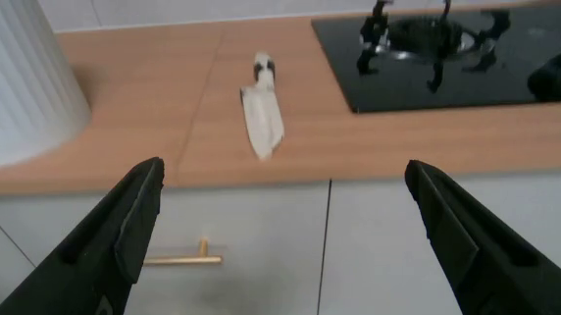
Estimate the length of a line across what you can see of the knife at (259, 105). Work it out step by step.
Physical size ≈ 4.2 cm
Edges: (243, 108), (278, 103)
Apparent size = √((278 − 243)² + (108 − 103)²) = 35 px
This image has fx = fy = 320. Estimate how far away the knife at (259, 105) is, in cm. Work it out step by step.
Distance from the camera = focal length × physical size ÷ apparent size = 320 × 4.2 ÷ 35 = 38.4 cm
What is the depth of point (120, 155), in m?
0.342
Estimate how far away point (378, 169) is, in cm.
32.6
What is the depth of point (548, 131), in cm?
35.1
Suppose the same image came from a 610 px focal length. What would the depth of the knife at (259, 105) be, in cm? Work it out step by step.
Distance from the camera = focal length × physical size ÷ apparent size = 610 × 4.2 ÷ 35 = 73.2 cm
